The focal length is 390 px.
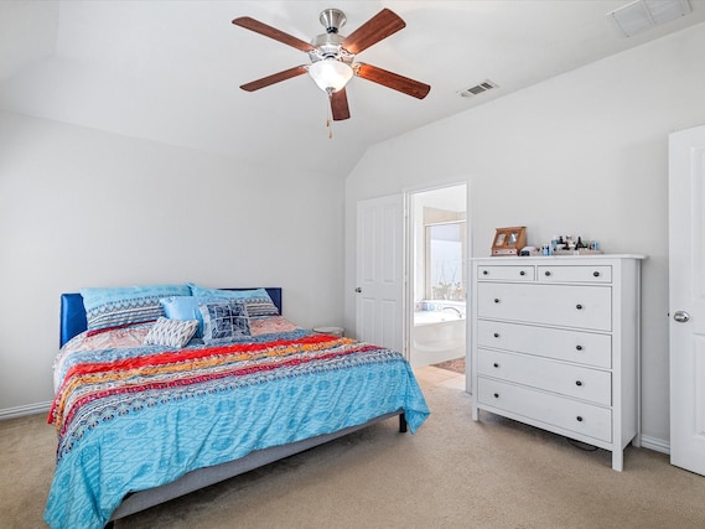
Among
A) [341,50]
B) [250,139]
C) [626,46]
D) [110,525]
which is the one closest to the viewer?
[110,525]

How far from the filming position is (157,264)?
12.6ft

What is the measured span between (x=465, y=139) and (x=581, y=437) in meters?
2.71

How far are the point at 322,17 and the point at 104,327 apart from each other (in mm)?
2784

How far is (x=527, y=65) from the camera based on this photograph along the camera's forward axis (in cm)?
298

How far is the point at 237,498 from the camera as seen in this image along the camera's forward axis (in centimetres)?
208

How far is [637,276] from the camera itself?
265 centimetres

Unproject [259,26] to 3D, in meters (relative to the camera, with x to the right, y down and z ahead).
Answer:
(-0.46, -1.19, 1.97)

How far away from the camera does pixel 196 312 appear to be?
329 centimetres

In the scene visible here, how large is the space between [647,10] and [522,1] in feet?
2.55

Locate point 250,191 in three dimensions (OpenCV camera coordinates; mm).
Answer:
(-1156, -832, 4490)

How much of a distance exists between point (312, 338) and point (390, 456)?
108 cm

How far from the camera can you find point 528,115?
3.35 metres

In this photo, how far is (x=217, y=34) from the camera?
2.61 m

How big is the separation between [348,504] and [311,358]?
0.84 meters

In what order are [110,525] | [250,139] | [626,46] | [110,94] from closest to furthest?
1. [110,525]
2. [626,46]
3. [110,94]
4. [250,139]

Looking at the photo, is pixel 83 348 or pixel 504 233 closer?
pixel 83 348

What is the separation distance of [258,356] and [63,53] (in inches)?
101

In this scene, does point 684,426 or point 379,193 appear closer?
point 684,426

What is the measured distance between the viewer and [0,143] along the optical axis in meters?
3.12

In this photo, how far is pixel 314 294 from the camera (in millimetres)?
5006

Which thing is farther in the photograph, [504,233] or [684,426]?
[504,233]

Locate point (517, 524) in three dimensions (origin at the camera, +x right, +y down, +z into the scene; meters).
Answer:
(0.78, 1.23, 1.85)
